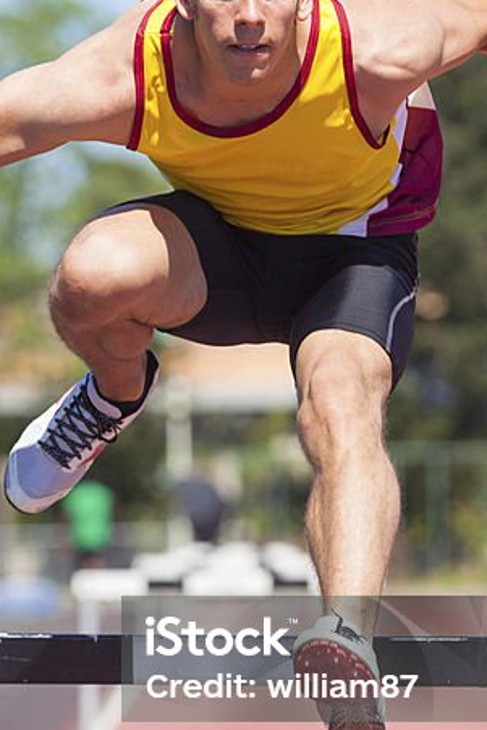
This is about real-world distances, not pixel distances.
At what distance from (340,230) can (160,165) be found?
424mm

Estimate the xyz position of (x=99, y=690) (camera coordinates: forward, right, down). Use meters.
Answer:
(18.68, -1.26, 2.84)

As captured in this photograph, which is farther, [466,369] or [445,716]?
[466,369]

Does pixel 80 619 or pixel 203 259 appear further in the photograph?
pixel 80 619

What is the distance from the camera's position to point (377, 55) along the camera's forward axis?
389 centimetres

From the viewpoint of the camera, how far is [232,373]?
6881 centimetres

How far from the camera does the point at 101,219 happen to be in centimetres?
431

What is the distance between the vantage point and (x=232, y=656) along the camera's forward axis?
396 centimetres

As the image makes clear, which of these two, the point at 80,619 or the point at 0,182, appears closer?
the point at 80,619

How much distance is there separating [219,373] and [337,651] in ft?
212

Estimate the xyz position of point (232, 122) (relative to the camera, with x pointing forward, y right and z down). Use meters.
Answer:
(3.89, -0.02, -0.44)

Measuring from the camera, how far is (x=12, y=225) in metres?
52.5

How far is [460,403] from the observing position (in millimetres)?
45169

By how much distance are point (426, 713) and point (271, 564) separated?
964 centimetres

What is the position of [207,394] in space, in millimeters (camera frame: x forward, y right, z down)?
(58117, -968, 791)

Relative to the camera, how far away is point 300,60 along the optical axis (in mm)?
3854

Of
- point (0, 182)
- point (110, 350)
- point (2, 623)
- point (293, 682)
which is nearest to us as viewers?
point (293, 682)

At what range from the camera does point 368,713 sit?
3.62m

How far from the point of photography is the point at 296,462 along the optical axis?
1709 inches

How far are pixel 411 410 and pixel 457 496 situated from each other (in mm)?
3684

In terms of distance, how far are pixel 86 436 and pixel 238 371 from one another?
64.5 meters

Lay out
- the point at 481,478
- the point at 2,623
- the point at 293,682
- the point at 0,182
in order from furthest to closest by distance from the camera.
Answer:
the point at 0,182
the point at 481,478
the point at 2,623
the point at 293,682

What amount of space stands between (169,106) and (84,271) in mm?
420
